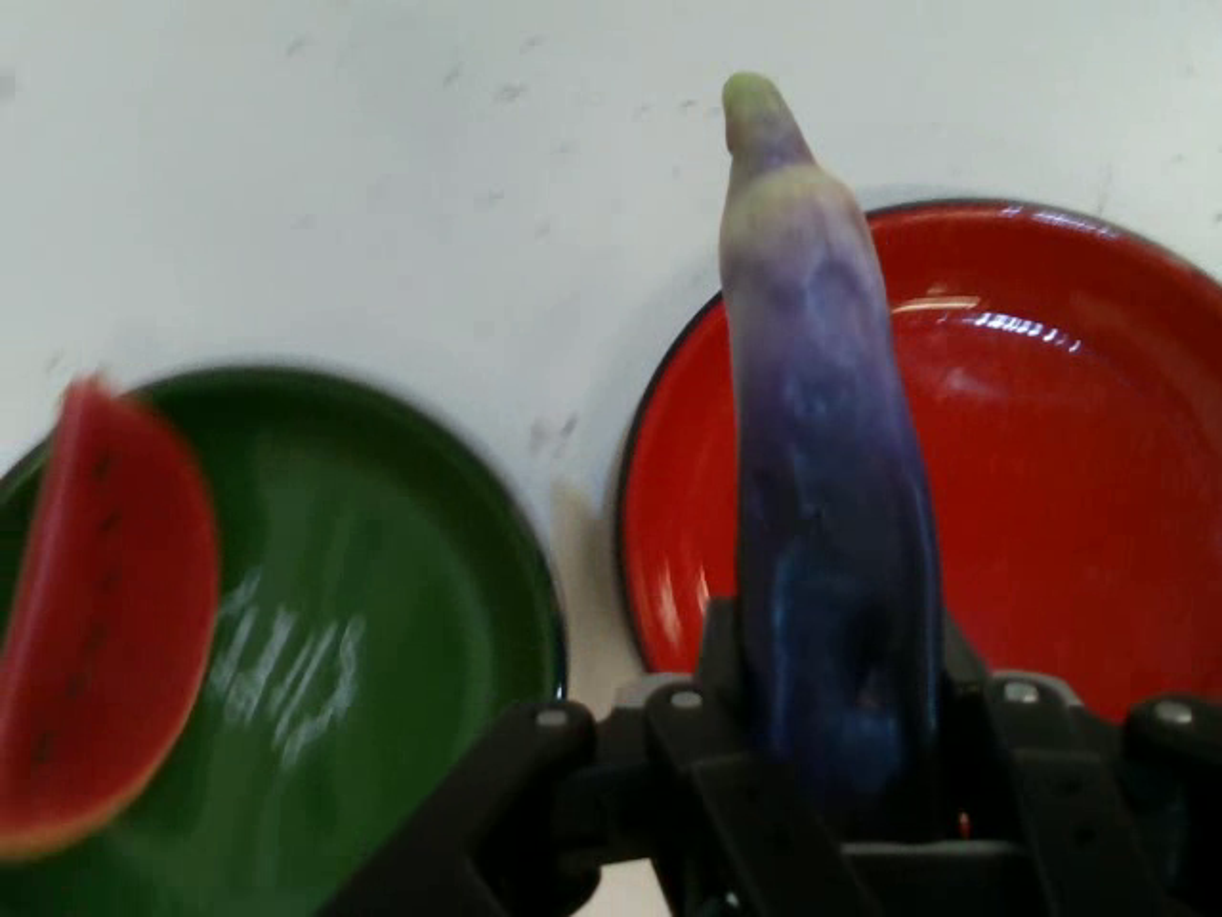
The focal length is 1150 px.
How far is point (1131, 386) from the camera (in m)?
0.42
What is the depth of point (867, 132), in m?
0.46
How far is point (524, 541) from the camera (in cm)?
38.9
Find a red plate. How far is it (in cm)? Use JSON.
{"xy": [1091, 478], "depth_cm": 41.2}
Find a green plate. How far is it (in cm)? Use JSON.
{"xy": [382, 631], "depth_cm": 40.6}
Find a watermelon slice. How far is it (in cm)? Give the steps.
Position in the image: (96, 631)
Endpoints: (64, 846), (155, 412)
Span in pixels = √((155 − 64)² + (846 − 412)²) = 443 px
Real span ≈ 13.9 cm
Depth = focal length × real span ÷ span in pixels = 1150 × 13.9 ÷ 443 = 36.1 cm
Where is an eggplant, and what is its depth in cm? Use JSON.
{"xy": [827, 478], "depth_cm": 14.8}
